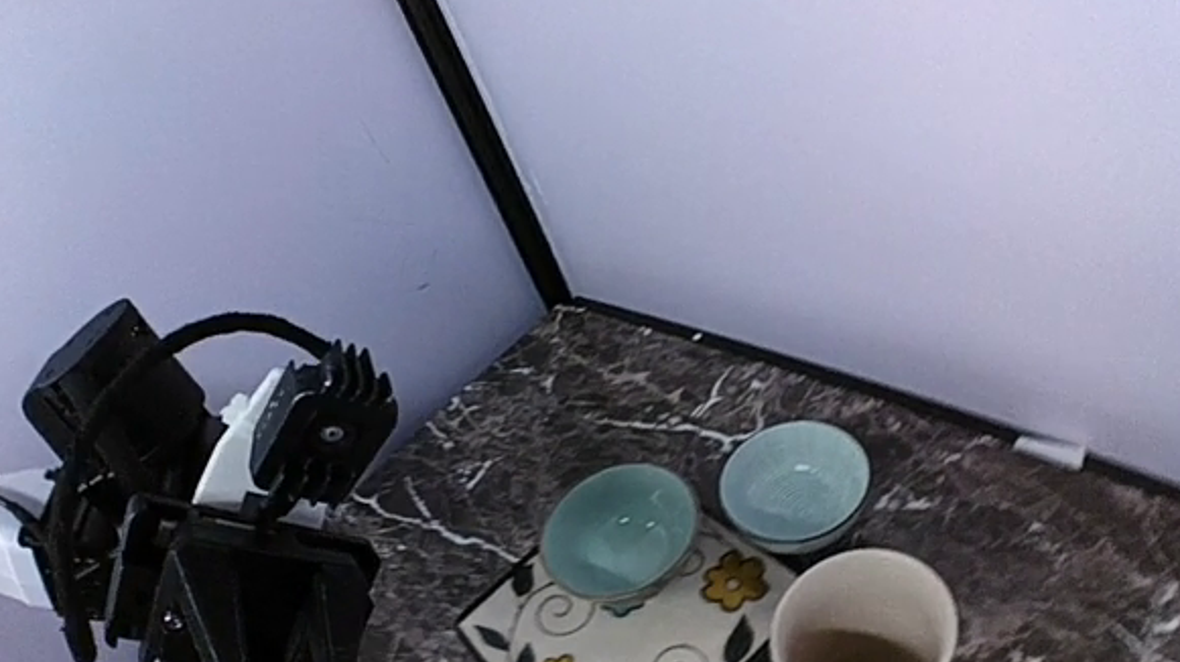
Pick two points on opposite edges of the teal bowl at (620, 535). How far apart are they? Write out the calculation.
Actual span ≈ 11.1 cm
Opposite edges: (587, 597), (653, 466)
Span in the image = √((653 − 587)² + (597 − 466)²) = 147 px
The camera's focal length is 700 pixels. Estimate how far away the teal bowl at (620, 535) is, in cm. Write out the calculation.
Depth = focal length × actual span ÷ span in the image = 700 × 11.1 ÷ 147 = 52.9 cm
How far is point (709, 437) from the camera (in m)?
0.62
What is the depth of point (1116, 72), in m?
0.28
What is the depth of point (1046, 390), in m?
0.46
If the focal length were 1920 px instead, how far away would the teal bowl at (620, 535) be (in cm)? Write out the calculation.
Depth = focal length × actual span ÷ span in the image = 1920 × 11.1 ÷ 147 = 145.0 cm
